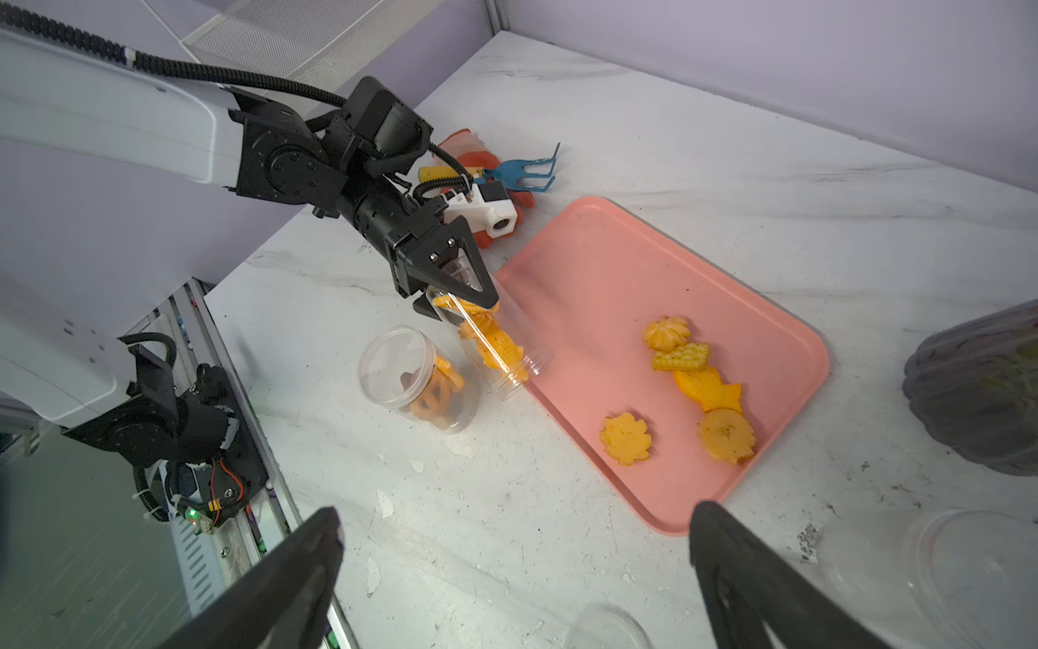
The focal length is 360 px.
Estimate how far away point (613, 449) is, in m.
0.324
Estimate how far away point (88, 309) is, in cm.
56.1
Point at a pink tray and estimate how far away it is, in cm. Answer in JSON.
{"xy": [600, 273], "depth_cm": 41.8}
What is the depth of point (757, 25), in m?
0.428
